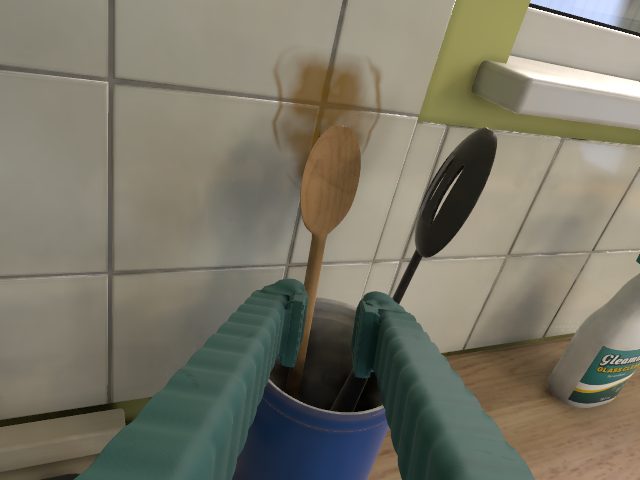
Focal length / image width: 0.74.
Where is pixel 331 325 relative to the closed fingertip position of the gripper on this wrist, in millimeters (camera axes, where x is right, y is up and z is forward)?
(4, -20, 111)

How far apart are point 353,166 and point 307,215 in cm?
5.0

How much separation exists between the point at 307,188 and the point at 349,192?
0.120 feet

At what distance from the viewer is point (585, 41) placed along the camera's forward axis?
0.563 m

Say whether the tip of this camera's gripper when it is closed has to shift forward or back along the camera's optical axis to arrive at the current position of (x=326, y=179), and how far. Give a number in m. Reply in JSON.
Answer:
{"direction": "forward", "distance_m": 0.055}

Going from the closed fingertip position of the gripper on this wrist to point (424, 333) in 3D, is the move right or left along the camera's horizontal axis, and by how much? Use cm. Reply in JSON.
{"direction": "right", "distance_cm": 4.6}

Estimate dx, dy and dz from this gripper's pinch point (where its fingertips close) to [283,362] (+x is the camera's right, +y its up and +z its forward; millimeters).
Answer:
(-26, -15, -31)

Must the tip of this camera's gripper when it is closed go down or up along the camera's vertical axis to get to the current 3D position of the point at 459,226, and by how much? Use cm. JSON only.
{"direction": "up", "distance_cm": 6.2}

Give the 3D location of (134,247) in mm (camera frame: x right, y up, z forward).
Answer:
(-147, -6, 381)

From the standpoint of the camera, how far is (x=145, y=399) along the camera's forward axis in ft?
1.573

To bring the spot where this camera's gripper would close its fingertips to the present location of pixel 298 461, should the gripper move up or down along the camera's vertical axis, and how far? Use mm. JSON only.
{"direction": "down", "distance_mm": 97}

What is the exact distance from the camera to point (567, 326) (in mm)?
721

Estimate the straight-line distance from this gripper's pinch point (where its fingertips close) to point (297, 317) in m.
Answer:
0.039

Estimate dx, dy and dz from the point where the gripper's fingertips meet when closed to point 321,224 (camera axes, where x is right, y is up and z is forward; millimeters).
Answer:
(-5, 65, 66)

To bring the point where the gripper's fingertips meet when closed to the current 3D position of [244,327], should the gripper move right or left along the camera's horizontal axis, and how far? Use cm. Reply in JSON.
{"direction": "left", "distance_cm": 3.8}

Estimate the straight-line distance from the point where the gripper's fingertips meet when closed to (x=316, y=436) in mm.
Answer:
76

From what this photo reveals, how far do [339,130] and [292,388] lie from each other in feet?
0.728

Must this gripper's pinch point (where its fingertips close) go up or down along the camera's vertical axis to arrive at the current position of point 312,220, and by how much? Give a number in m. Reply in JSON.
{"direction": "up", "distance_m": 0.068}

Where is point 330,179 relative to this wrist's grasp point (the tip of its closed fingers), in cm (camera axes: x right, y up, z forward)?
(0.2, 9.8, 5.7)

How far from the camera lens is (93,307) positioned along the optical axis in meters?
0.396
